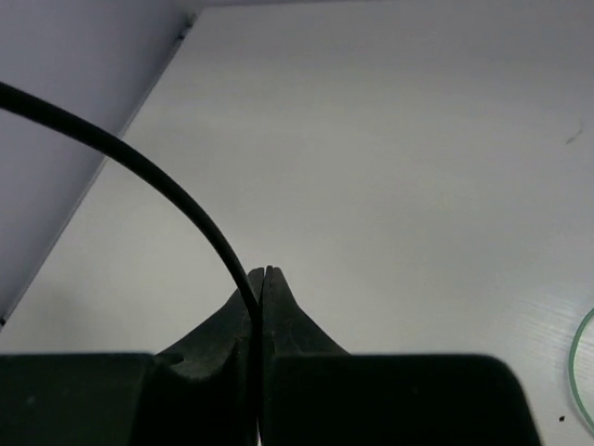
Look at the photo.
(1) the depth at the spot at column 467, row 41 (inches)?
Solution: The range from the camera to the spot at column 467, row 41 is 19.6 inches.
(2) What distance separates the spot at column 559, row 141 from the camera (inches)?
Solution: In this image, the depth of the spot at column 559, row 141 is roughly 15.9 inches.
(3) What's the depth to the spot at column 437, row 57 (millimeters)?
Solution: The spot at column 437, row 57 is at a depth of 506 millimeters.
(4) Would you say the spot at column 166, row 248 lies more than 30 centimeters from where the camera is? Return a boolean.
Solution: true
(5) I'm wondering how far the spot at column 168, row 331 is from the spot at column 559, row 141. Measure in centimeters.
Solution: distance from the spot at column 559, row 141 to the spot at column 168, row 331 is roughly 46.0 centimeters
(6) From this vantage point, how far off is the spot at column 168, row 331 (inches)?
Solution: In this image, the depth of the spot at column 168, row 331 is roughly 19.9 inches.
